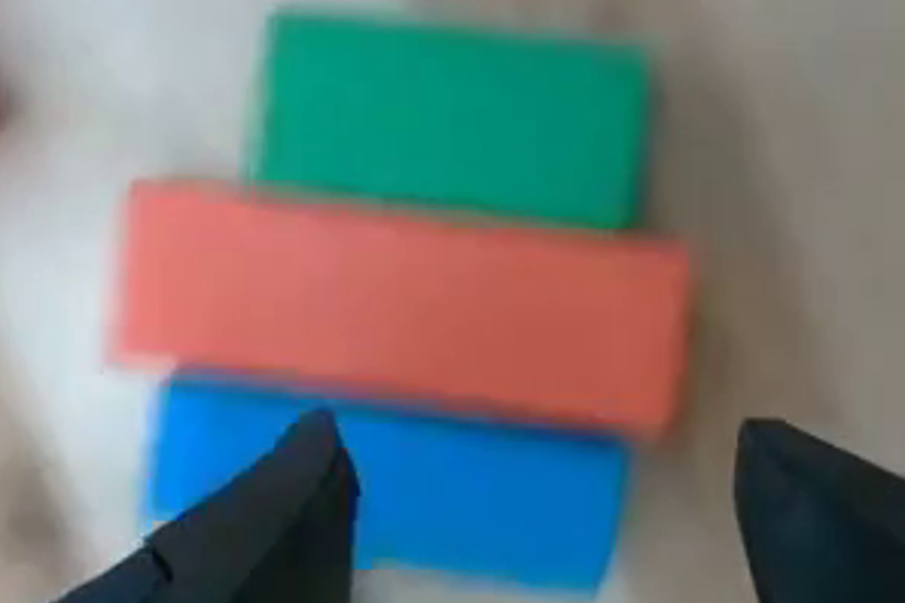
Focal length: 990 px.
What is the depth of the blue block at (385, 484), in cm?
16.3
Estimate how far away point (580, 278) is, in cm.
15.4
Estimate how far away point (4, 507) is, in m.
0.174
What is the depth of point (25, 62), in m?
0.169
